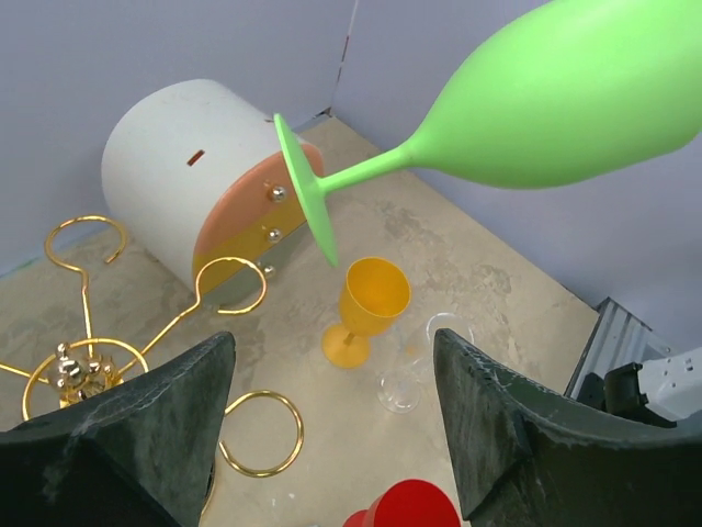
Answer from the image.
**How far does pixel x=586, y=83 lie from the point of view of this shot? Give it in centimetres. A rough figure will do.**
Estimated at 16 centimetres.

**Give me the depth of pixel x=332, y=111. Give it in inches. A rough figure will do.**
About 40 inches.

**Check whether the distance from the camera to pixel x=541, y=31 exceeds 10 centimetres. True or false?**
true

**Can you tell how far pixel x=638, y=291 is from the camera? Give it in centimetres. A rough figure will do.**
80 centimetres.

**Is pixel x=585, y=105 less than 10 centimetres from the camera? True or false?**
false

